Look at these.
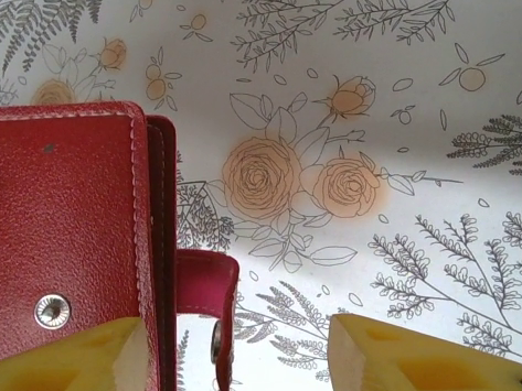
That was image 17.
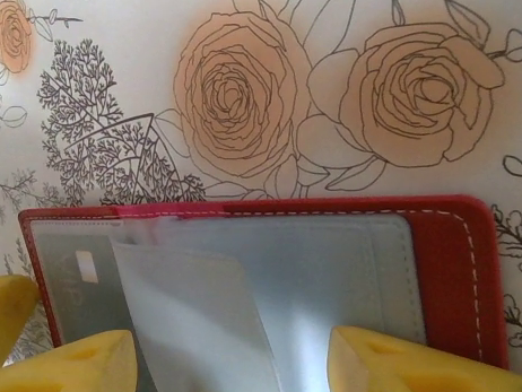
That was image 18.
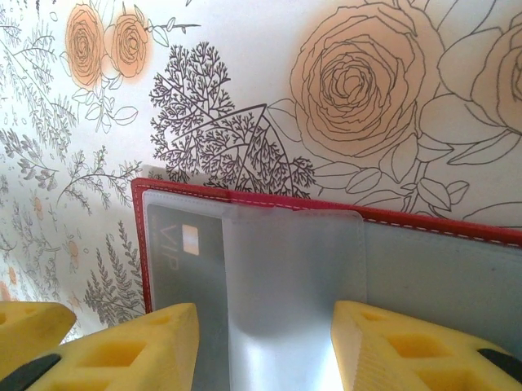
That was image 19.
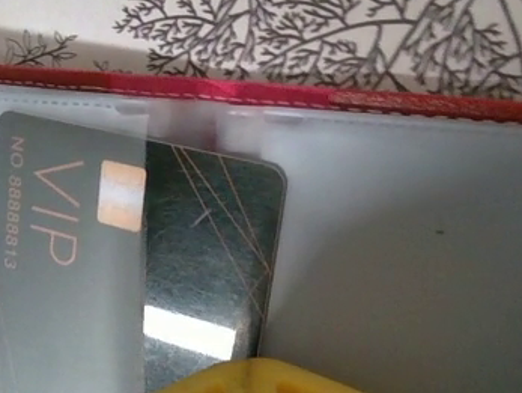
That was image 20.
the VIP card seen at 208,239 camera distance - 0.097 metres.
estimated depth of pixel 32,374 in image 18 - 0.070 metres.
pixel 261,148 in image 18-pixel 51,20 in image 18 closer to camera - Pixel 261,148 in image 18.
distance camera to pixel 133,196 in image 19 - 0.154 metres.
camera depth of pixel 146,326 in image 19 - 0.075 metres.
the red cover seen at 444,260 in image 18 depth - 0.083 metres.
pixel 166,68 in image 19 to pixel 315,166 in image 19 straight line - 0.076 metres.
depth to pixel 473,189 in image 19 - 0.072 metres.
